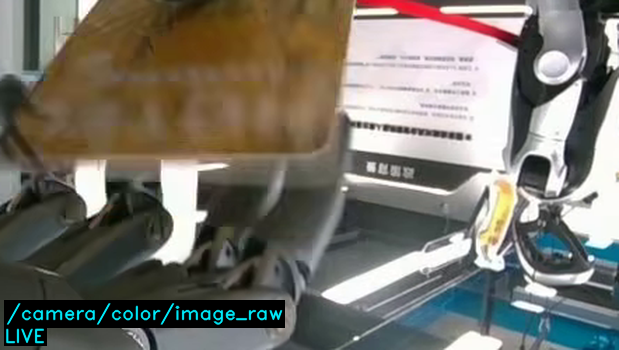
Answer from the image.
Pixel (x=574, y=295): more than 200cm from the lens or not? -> yes
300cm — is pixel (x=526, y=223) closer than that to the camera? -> yes
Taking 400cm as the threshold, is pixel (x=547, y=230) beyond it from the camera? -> no
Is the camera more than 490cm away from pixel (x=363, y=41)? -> yes
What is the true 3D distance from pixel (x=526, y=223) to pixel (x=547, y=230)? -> approximately 9cm
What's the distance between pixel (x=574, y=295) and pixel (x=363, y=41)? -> approximately 518cm
